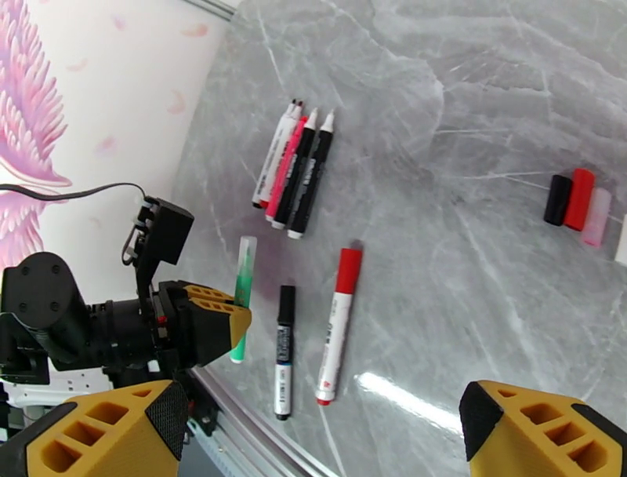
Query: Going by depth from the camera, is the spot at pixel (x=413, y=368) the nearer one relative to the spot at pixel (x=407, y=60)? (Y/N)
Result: Y
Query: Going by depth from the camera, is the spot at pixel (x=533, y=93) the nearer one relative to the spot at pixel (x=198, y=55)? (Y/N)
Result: Y
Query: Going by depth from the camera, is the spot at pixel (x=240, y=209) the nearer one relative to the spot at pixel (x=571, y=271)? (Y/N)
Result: N
